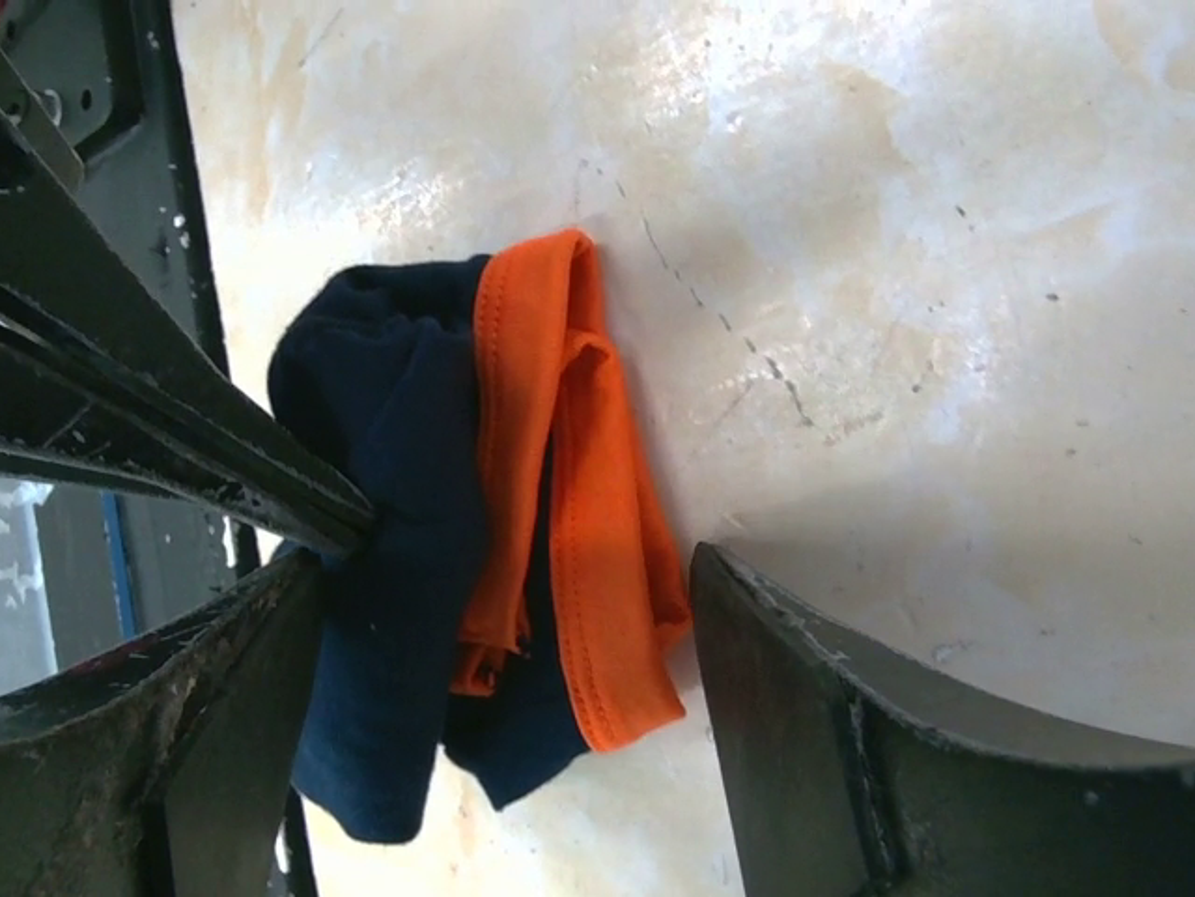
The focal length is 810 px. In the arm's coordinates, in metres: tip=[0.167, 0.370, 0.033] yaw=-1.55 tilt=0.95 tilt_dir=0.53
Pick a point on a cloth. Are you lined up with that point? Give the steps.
Cloth: pixel (445, 372)
Spot straight below the gripper: (509, 565)
Error right in the image: about -0.006 m
Error up in the image: about 0.035 m
Image right, in the arm's axes = (cos(yaw), sin(yaw)) = (cos(-1.55), sin(-1.55)) = (0.021, -1.000)
Image up, in the arm's axes = (-sin(yaw), cos(yaw)) = (1.000, 0.021)
Move = error right * image right + error up * image up = -0.006 * (0.021, -1.000) + 0.035 * (1.000, 0.021) = (0.035, 0.007) m
Goal = tip + move = (0.167, 0.370) + (0.035, 0.007) = (0.202, 0.377) m
Distance to move = sqrt(0.035^2 + 0.007^2) = 0.036 m
Lined up (within 0.02 m)? 0.036 >= 0.02, so no
